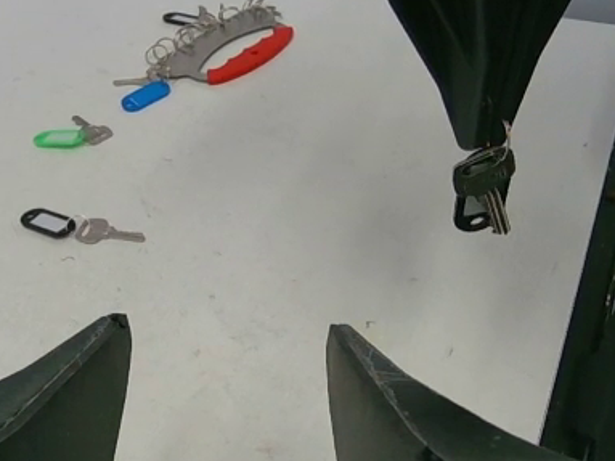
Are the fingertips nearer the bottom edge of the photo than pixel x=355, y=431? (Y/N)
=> N.
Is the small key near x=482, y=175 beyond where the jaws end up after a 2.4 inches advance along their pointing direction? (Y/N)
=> Y.
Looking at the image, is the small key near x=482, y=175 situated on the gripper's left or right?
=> Confirmed: right.
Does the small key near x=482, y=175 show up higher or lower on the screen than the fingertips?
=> In the photo, the small key near x=482, y=175 appears higher than the fingertips.
